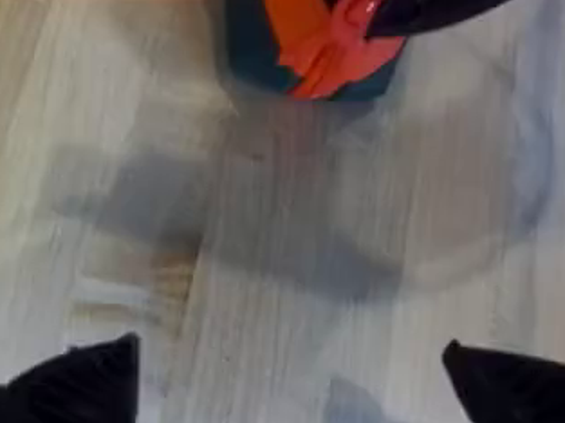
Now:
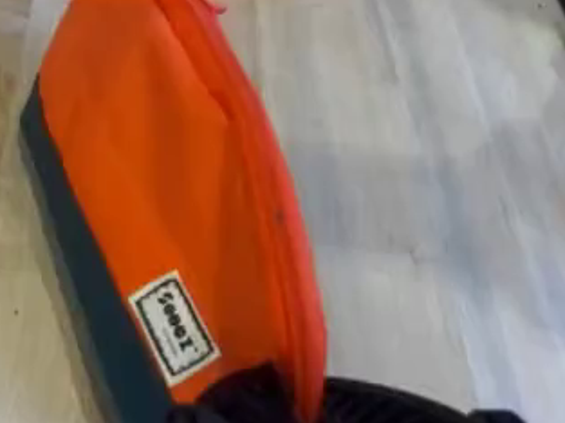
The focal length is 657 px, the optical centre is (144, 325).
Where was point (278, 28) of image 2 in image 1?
out of view
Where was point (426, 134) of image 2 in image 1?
out of view
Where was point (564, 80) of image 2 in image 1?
out of view
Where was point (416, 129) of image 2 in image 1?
out of view
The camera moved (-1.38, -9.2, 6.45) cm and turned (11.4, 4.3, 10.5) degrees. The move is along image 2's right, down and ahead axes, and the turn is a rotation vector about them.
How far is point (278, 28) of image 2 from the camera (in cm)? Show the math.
Same point in image 1: out of view, so can't triangulate
Estimated depth ≈ 38.3 cm
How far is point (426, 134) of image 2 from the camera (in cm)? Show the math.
Same point in image 1: out of view, so can't triangulate
Estimated depth ≈ 36.0 cm
